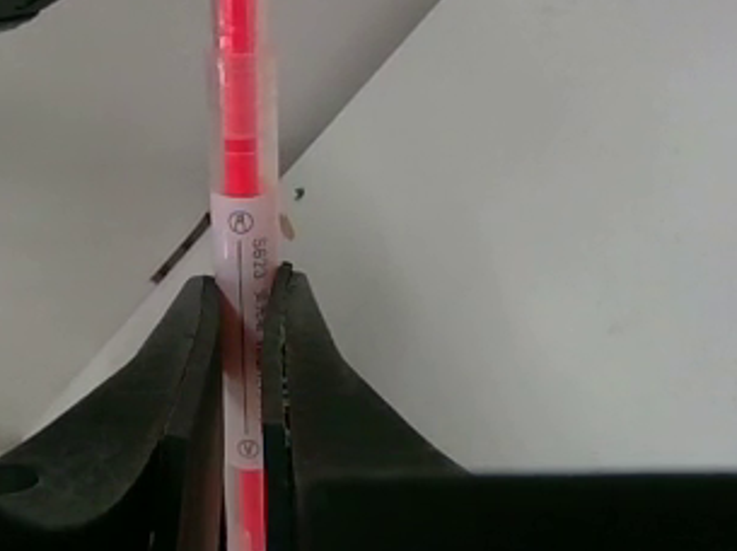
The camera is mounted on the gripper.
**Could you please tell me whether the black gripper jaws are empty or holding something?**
Holding something

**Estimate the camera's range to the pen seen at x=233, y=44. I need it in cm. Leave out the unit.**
12.2

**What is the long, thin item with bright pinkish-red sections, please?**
A pen or highlighter

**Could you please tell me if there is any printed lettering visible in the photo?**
Yes, there is

